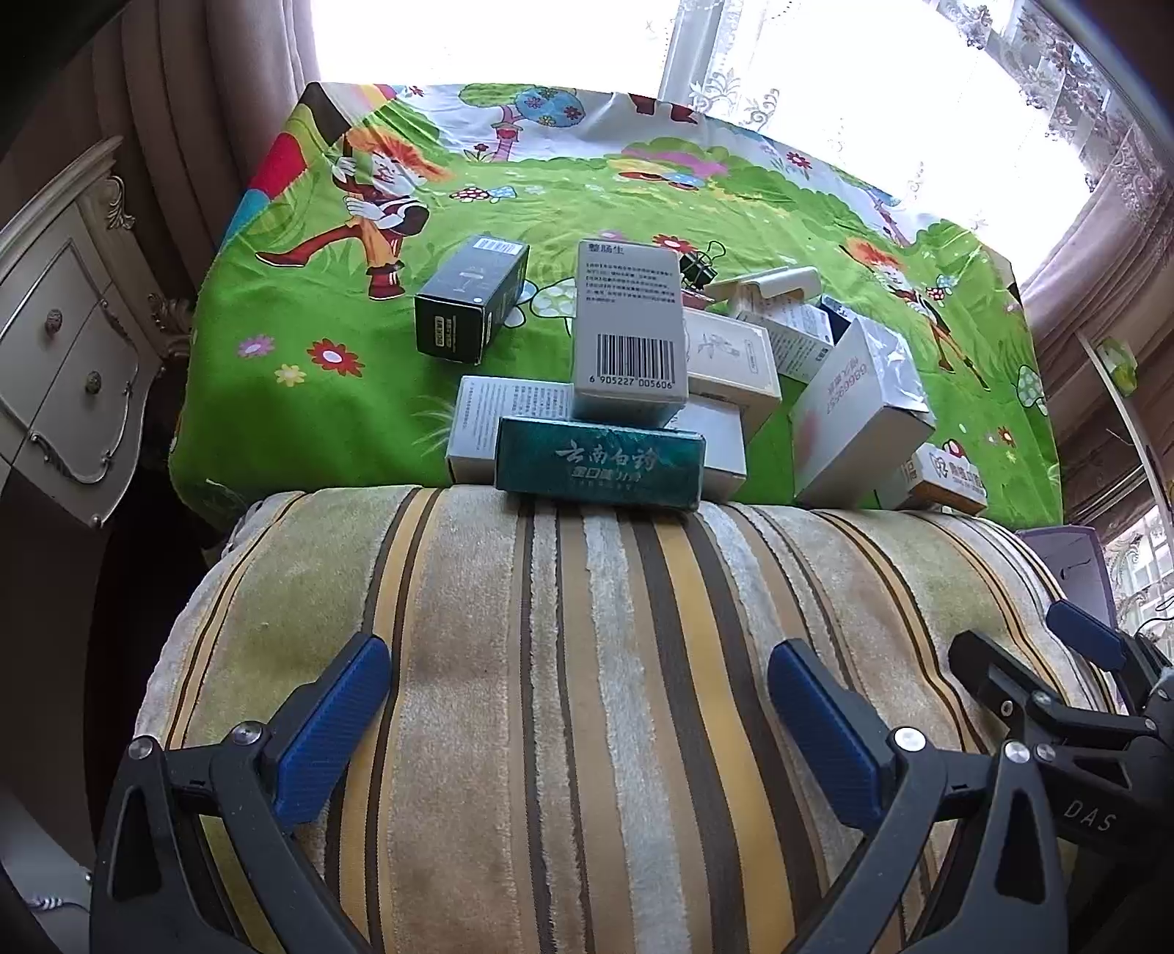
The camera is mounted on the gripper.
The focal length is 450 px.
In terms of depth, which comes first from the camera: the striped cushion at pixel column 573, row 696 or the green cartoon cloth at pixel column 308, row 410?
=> striped cushion
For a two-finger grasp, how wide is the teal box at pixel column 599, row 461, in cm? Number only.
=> 2.6
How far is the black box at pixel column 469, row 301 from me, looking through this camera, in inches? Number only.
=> 8.0
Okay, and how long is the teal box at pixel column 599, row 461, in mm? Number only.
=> 71
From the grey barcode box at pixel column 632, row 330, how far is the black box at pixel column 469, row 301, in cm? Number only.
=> 9.9
